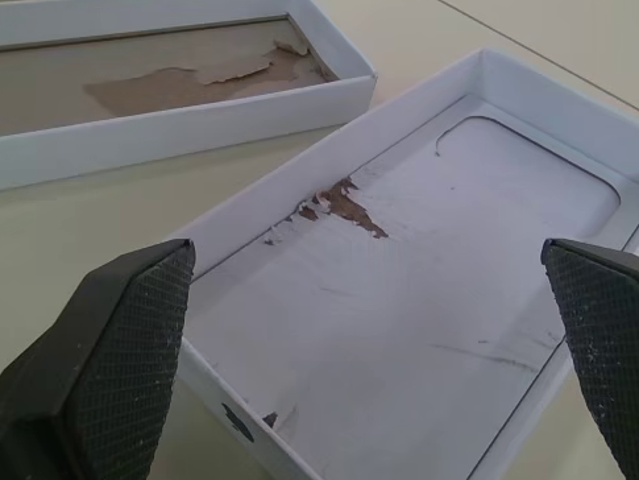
**Question:** Where along the depth axis is the spot at pixel (361, 409), counting from the camera, in mm? Number only.
**Answer:** 147

**Question:** I'm trying to figure out if the spot at pixel (568, 326) or the spot at pixel (223, 305) is closer to the camera. Which?
**Answer:** spot at pixel (568, 326)

**Question:** Using depth, how far is the spot at pixel (461, 67) from the spot at pixel (356, 479), in mm? Number only.
**Answer:** 190

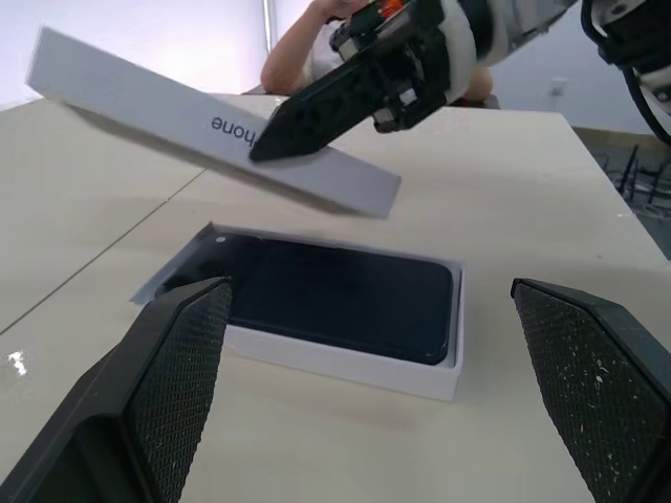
**Question:** Where along the depth axis is the spot at pixel (154, 90), counting from the camera, in mm? Number only.
**Answer:** 183

**Question:** I'm trying to figure out if the spot at pixel (26, 302) or the spot at pixel (185, 95) is closer to the camera. Which?
**Answer:** spot at pixel (185, 95)

**Question:** Using depth, how far is the spot at pixel (295, 67) from the spot at pixel (390, 367), in mm? Number only.
**Answer:** 851

